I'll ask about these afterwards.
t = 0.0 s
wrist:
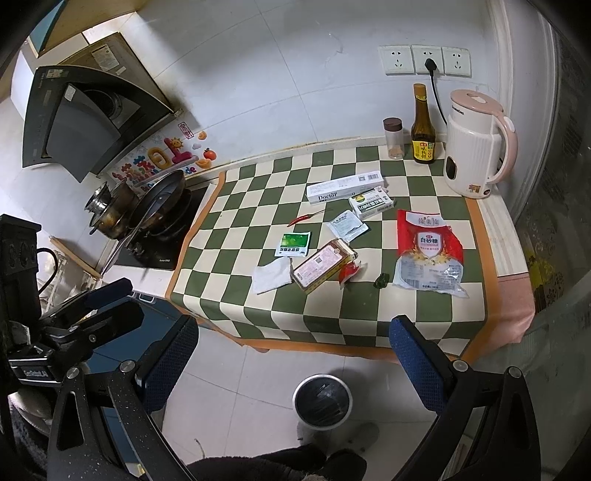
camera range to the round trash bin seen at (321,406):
87.8 centimetres
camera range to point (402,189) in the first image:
51.7 centimetres
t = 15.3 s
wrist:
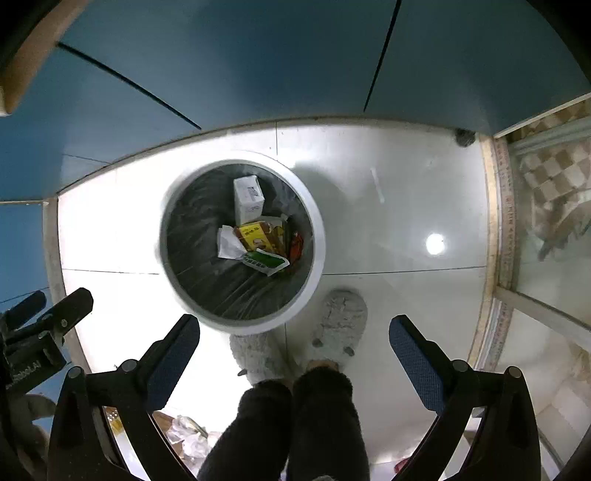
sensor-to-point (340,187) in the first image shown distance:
55.7 centimetres
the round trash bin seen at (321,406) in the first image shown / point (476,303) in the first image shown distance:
86.7 centimetres
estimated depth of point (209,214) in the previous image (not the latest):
74.9 centimetres
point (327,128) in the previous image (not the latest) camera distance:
63.0 centimetres
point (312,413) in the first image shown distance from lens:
81.7 centimetres
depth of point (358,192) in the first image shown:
55.1 centimetres
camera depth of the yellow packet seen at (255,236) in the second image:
37.4 centimetres
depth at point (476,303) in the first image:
31.3 centimetres
